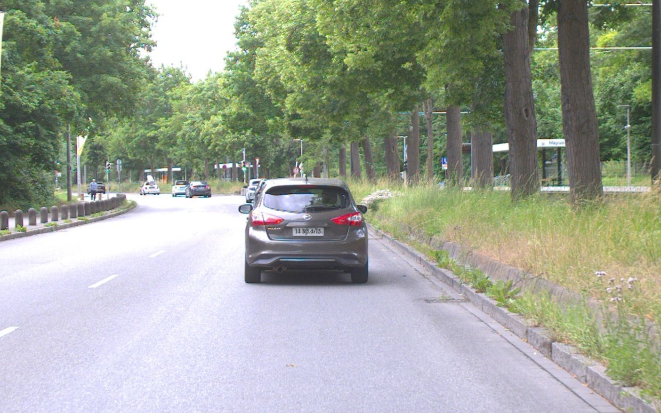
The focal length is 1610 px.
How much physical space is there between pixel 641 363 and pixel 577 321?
240cm

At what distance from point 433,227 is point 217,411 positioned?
23695mm

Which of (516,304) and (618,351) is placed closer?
(618,351)

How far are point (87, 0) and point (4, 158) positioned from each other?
17.3 m

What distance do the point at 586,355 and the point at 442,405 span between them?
81.4 inches

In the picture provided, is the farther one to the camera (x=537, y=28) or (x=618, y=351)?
(x=537, y=28)

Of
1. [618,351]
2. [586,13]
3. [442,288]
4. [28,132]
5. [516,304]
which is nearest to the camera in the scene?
[618,351]

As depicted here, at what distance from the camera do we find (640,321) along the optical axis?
1106cm

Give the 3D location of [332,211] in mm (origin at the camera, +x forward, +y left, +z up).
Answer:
(22022, -23, -70)

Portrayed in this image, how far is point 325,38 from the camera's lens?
47627 millimetres

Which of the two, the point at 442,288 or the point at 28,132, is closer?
the point at 442,288

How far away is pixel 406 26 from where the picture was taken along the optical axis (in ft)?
99.8

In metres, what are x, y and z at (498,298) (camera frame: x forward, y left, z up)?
(18.48, -1.93, -1.05)

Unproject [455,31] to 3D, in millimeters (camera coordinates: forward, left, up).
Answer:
(29044, -2253, 3137)

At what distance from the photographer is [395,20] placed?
30495mm

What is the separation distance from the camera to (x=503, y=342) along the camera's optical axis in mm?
15033

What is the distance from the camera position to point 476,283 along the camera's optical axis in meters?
21.1

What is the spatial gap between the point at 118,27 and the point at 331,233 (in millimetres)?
58444

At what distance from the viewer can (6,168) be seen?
6292cm

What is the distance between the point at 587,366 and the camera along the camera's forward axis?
486 inches

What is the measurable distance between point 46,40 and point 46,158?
5997 mm

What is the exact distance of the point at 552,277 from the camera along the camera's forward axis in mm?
17500

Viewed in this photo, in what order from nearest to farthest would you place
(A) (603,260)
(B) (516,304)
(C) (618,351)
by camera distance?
(C) (618,351) < (A) (603,260) < (B) (516,304)
